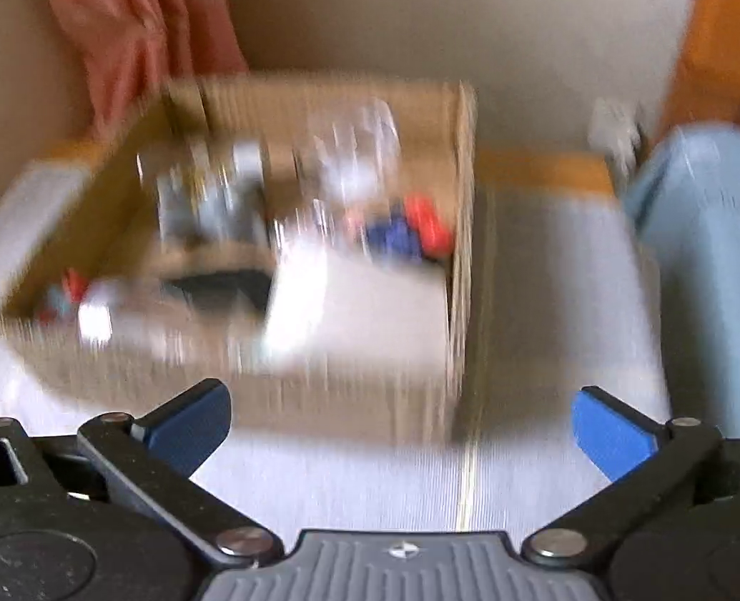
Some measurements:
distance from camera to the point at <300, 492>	264 millimetres.
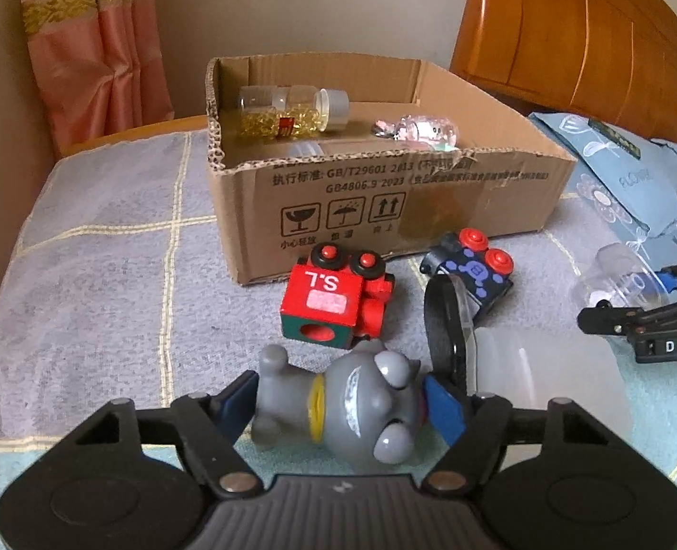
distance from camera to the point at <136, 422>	74 millimetres.
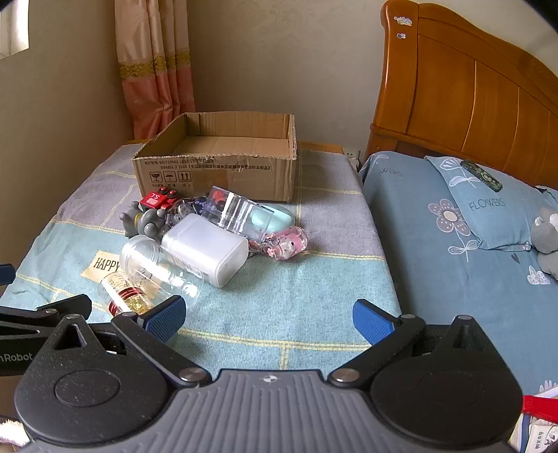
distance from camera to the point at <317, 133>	1036 millimetres.
